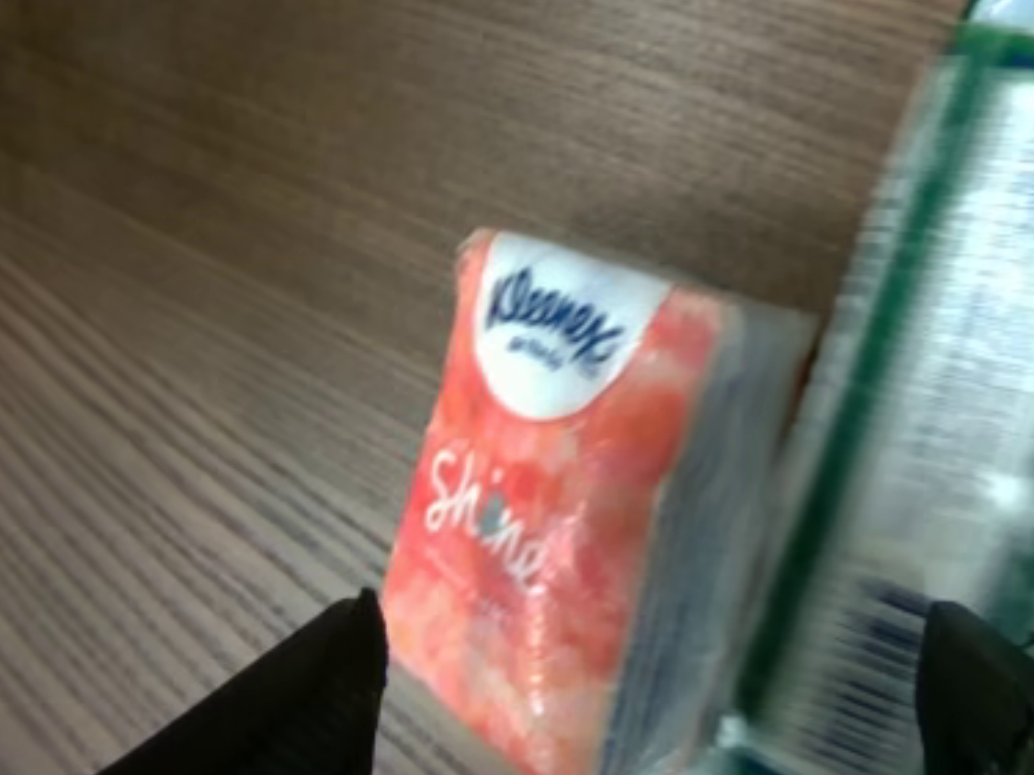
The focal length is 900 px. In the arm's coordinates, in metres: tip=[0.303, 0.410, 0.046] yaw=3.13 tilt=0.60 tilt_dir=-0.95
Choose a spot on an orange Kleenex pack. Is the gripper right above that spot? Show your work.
Orange Kleenex pack: at (588, 500)
Going straight down, the gripper lands at: (745, 569)
Gap right in the picture ≈ -0.019 m
Gap up in the picture ≈ 0.011 m
Picture right, in the arm's axes = (cos(yaw), sin(yaw)) = (cos(3.13), sin(3.13)) = (-1.000, 0.012)
Picture up, in the arm's axes = (-sin(yaw), cos(yaw)) = (-0.012, -1.000)
Move = gap right * picture right + gap up * picture up = -0.019 * (-1.000, 0.012) + 0.011 * (-0.012, -1.000) = (0.019, -0.011) m
Goal = tip + move = (0.303, 0.410) + (0.019, -0.011) = (0.322, 0.399) m
Length of the move = sqrt(0.019^2 + (-0.011)^2) = 0.022 m
Lined up (within 0.02 m)? 0.022 >= 0.02, so no
